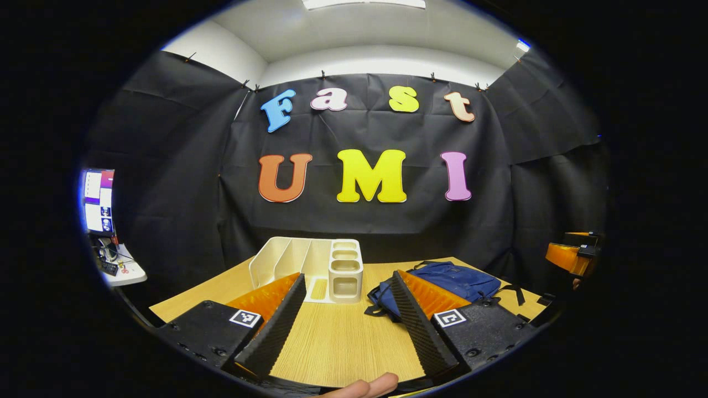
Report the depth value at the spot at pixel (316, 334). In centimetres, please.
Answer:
Estimated at 28.2 cm.
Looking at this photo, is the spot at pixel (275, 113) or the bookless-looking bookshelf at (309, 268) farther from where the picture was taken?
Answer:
The spot at pixel (275, 113) lies farther out.
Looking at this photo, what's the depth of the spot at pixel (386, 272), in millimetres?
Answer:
It's 697 mm away.
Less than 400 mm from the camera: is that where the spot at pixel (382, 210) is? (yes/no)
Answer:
no
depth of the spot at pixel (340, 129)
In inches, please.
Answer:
Estimated at 33.8 in.
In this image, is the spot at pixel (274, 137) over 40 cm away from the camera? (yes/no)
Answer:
yes
